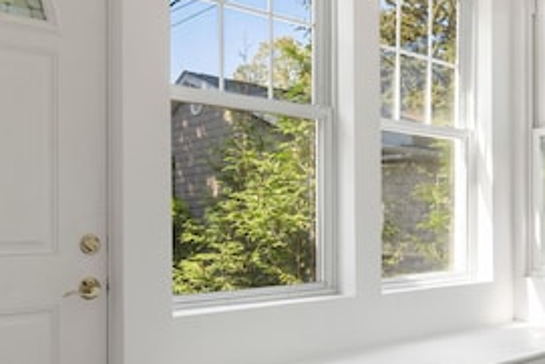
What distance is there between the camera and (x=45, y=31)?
1964 millimetres

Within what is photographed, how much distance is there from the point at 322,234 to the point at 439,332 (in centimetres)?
83

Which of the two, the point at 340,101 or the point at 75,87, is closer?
the point at 75,87

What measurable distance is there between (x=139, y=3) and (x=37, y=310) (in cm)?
104

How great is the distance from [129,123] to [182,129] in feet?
1.00

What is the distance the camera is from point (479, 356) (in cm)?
256

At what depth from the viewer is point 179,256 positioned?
90.5 inches

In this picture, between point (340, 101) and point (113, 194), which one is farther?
point (340, 101)

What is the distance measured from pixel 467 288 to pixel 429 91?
103cm

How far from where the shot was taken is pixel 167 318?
2116mm

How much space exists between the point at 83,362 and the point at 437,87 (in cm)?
227

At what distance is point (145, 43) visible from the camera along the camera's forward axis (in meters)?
2.12

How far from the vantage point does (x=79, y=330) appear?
6.50ft

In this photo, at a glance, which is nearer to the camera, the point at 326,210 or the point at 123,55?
the point at 123,55

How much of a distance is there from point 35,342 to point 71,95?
0.78 meters

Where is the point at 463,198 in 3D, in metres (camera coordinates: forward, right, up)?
(3.45, 1.03, -0.09)

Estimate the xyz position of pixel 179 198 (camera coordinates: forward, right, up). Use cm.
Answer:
(231, -34, -6)

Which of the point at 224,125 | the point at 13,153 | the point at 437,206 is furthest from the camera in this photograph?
the point at 437,206

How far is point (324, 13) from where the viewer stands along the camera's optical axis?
2866 mm

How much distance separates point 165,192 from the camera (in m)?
2.14

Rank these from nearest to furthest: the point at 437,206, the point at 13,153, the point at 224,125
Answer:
the point at 13,153, the point at 224,125, the point at 437,206

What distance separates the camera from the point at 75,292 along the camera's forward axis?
6.48ft

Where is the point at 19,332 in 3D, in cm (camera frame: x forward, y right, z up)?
(186, -77, -46)
